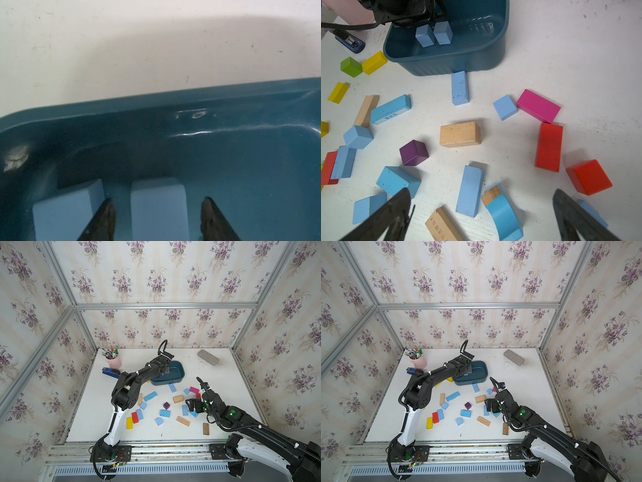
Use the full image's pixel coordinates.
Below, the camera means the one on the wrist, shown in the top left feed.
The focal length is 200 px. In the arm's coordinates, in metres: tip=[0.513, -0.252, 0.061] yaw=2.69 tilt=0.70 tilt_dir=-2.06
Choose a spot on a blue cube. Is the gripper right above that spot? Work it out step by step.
Blue cube: at (160, 223)
Spot straight below the gripper: (158, 200)
Error right in the picture ~ 0.001 m
Error up in the picture ~ -0.011 m
Picture right, in the arm's axes = (cos(yaw), sin(yaw)) = (cos(2.69), sin(2.69)) = (-0.900, 0.436)
Picture up, in the arm's axes = (-sin(yaw), cos(yaw)) = (-0.436, -0.900)
Move = error right * picture right + error up * picture up = 0.001 * (-0.900, 0.436) + (-0.011) * (-0.436, -0.900) = (0.004, 0.010) m
Target = tip + move = (0.513, -0.252) + (0.004, 0.010) = (0.517, -0.242) m
Length of the move = sqrt(0.004**2 + 0.010**2) = 0.011 m
Lined up (within 0.02 m)? 0.011 < 0.02, so yes
